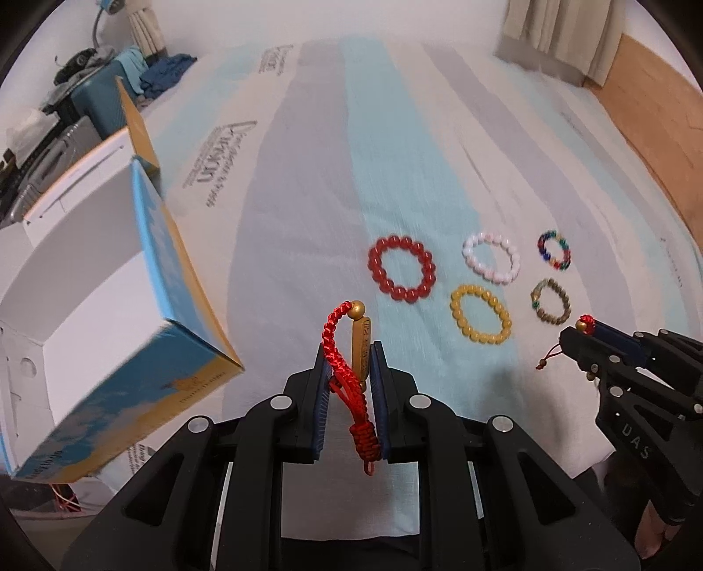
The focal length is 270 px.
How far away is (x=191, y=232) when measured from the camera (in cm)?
29.8

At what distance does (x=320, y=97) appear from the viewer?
49.2 cm

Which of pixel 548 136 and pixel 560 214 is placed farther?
pixel 548 136

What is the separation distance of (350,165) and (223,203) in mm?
183

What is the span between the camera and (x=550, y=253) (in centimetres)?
28.8

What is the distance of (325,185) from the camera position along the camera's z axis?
334 millimetres

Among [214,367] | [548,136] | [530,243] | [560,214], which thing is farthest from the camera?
[548,136]

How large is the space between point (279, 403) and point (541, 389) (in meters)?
0.269

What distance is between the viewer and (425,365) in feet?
0.759

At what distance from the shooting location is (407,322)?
24.9cm

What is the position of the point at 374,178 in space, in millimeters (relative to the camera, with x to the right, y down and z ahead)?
(33, -149, 343)

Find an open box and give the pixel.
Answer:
[145,281]

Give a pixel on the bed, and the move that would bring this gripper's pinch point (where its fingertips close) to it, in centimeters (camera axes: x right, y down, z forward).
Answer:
(307,176), offset (-5.7, -18.8, 21.4)

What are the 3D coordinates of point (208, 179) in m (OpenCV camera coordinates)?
(-0.216, -0.167, 0.351)

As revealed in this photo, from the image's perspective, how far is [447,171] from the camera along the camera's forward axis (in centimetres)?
35.7

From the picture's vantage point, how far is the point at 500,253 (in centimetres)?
28.3

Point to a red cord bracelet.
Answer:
(340, 347)

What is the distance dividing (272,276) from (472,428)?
23.8 cm

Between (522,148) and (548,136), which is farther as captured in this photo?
(548,136)

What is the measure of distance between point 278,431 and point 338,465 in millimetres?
163
